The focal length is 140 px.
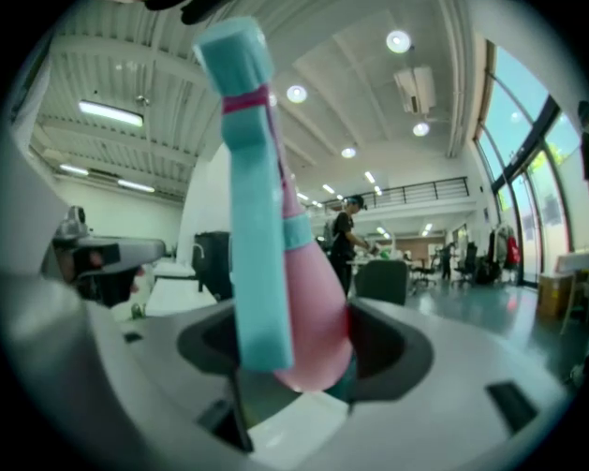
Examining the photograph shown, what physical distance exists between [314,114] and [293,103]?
935 mm

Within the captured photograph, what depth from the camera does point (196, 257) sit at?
2.038m

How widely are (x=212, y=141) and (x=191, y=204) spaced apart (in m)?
1.156

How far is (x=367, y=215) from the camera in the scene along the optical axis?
5.681 m

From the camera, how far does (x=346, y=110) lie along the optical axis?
3924 mm

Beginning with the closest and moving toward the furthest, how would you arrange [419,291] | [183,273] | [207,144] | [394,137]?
1. [183,273]
2. [207,144]
3. [419,291]
4. [394,137]

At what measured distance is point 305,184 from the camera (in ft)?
26.552

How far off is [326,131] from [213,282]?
22.334 feet

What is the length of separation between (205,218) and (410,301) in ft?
13.652

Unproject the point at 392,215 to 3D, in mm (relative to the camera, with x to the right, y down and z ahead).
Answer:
(3937, -769, 4882)

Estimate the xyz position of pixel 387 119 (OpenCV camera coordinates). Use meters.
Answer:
(3.457, -4.366, 3.700)

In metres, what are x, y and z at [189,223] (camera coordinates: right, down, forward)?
(-1.868, -0.203, 2.183)

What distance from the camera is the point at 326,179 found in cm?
711.7

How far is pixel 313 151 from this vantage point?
6.544 meters

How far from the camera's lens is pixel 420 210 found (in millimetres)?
4059

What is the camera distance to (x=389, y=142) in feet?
15.418

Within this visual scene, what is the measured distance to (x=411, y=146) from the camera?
4.064 metres

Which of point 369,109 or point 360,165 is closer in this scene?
point 369,109

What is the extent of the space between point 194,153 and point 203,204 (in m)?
1.181

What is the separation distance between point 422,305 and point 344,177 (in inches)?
245.28

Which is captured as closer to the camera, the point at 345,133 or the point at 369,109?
the point at 369,109

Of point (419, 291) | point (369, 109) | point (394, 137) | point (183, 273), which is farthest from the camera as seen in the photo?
point (394, 137)
